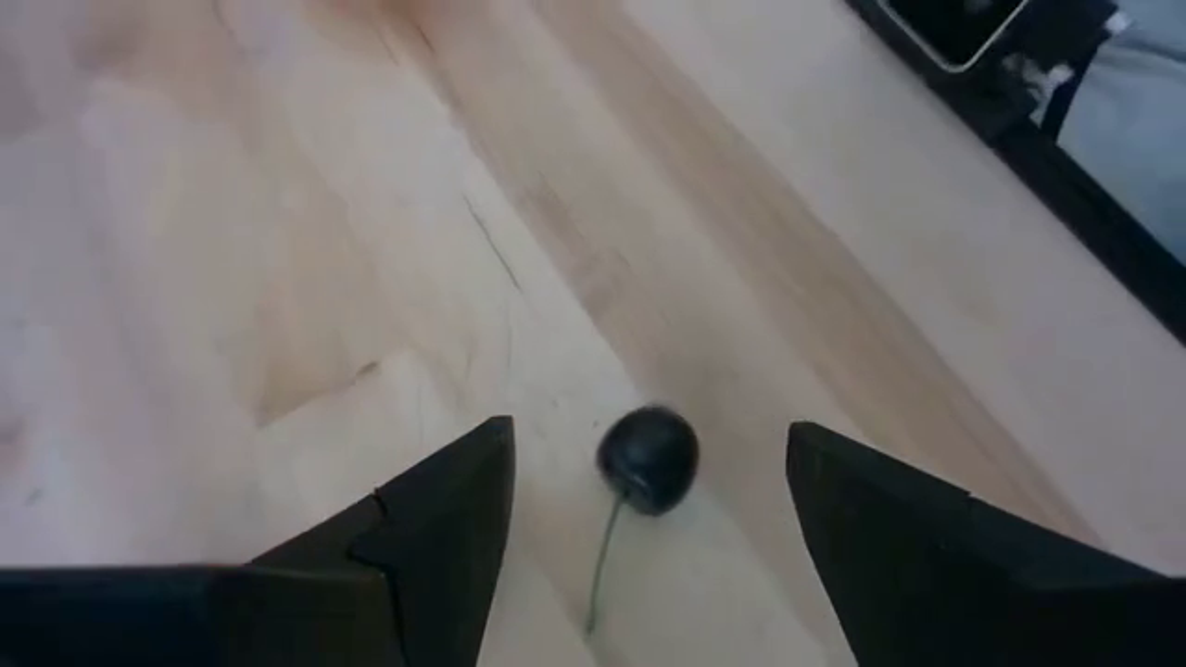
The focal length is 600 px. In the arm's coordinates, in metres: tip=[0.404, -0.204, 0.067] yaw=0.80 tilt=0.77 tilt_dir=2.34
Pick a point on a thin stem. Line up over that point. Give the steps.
Thin stem: at (605, 547)
Spot straight below the gripper: (640, 475)
Offset right in the picture ≈ -0.007 m
Offset up in the picture ≈ -0.014 m
Picture right, in the arm's axes = (cos(yaw), sin(yaw)) = (cos(0.80), sin(0.80)) = (0.697, 0.717)
Picture up, in the arm's axes = (-sin(yaw), cos(yaw)) = (-0.717, 0.697)
Move = offset right × picture right + offset up × picture up = -0.007 × (0.697, 0.717) + (-0.014) × (-0.717, 0.697) = (0.005, -0.015) m
Target = tip + move = (0.404, -0.204) + (0.005, -0.015) = (0.409, -0.219) m
Distance to move = √(0.005² + (-0.015)²) = 0.016 m
Lined up already (within 0.02 m)? 0.016 < 0.02, so yes
